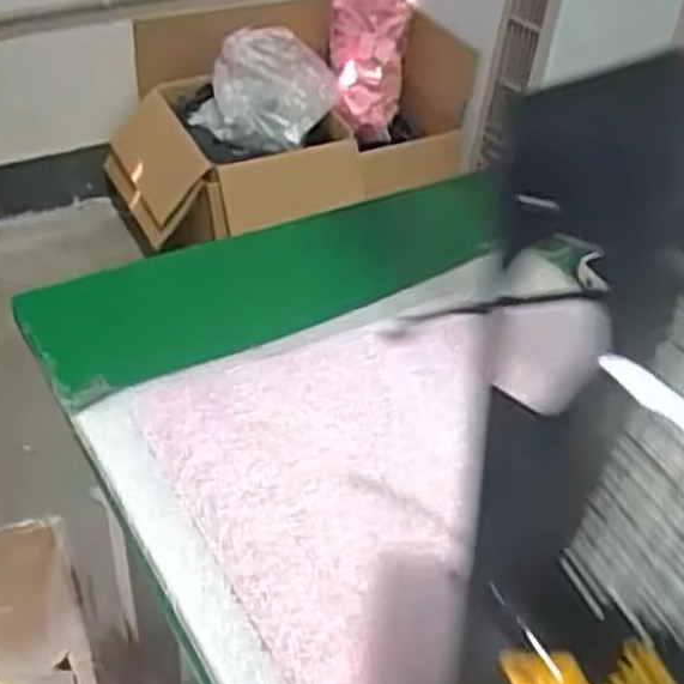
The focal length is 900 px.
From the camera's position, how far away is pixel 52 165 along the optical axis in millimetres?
1850

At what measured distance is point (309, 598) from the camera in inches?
15.82

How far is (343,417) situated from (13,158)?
60.48 inches

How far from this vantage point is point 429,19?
2100 millimetres

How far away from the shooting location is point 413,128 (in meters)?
2.06

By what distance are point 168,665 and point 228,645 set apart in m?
0.49

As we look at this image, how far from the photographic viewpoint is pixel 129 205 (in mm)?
1842

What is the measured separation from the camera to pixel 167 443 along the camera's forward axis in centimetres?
46.8

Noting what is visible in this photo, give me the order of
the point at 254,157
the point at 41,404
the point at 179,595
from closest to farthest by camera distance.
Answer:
1. the point at 179,595
2. the point at 41,404
3. the point at 254,157

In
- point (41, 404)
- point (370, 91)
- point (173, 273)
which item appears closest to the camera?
point (173, 273)

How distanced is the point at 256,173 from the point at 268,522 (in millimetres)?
1469

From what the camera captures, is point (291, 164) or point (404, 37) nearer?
point (291, 164)

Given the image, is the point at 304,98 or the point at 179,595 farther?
the point at 304,98

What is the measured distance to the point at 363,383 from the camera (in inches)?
20.34

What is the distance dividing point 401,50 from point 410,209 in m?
1.47

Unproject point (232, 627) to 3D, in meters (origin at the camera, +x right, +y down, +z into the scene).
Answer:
(-0.049, 0.129, 0.400)

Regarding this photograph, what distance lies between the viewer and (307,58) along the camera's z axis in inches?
71.87

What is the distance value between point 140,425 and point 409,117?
1674 mm

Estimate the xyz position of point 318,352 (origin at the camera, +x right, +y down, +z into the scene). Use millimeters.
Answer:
(-14, 6, 530)

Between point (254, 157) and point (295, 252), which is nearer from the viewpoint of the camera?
point (295, 252)

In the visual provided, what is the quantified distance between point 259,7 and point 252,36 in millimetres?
200

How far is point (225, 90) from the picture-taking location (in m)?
1.85

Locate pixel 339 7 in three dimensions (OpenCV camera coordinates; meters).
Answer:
(-0.005, -0.713, 1.952)
